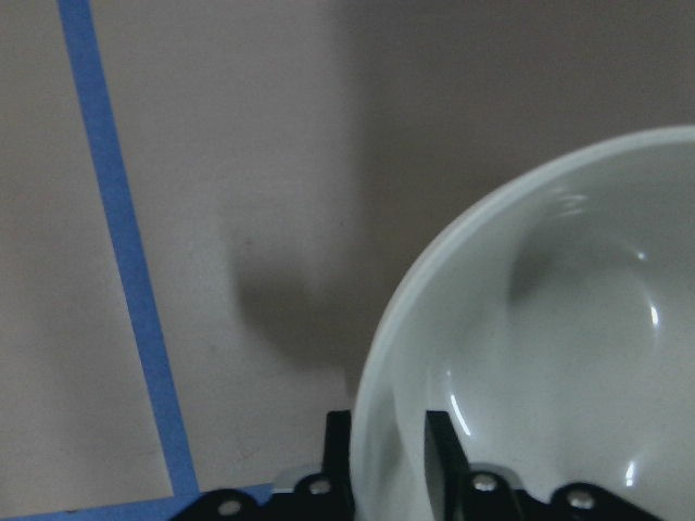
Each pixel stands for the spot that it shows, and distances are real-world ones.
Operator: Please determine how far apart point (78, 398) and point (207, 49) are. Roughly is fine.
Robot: 0.15 m
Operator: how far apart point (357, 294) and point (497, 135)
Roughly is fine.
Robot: 0.08 m
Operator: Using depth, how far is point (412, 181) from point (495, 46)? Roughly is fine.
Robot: 0.05 m
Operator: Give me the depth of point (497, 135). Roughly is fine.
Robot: 0.19 m
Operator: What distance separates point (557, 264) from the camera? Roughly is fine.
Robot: 0.19 m
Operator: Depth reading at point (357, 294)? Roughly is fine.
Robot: 0.20 m
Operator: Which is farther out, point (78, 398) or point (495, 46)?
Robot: point (78, 398)
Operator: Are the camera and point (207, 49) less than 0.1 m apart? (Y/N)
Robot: N
